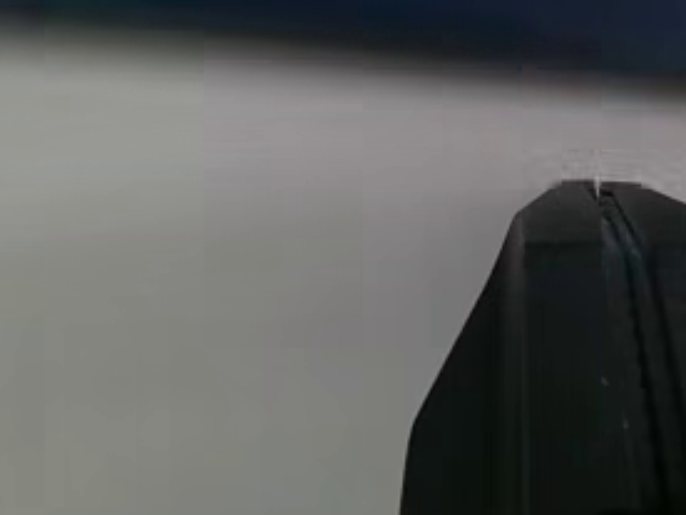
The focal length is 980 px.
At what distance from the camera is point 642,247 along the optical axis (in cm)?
7.2

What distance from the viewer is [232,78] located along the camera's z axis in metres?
0.10

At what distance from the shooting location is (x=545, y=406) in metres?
0.06

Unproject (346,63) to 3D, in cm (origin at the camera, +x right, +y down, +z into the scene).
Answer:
(0.0, -2.0, 10.0)

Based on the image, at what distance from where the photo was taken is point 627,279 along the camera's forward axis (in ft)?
0.23

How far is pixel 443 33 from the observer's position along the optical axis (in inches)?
3.97

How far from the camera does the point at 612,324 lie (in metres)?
0.07

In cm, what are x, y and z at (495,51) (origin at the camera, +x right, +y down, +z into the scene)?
(1.6, -2.2, 10.4)

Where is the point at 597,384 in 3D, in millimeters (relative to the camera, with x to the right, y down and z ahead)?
(17, 8, 63)

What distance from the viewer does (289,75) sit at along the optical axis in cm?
9.8

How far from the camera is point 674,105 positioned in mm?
109

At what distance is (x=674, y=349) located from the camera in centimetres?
6.4
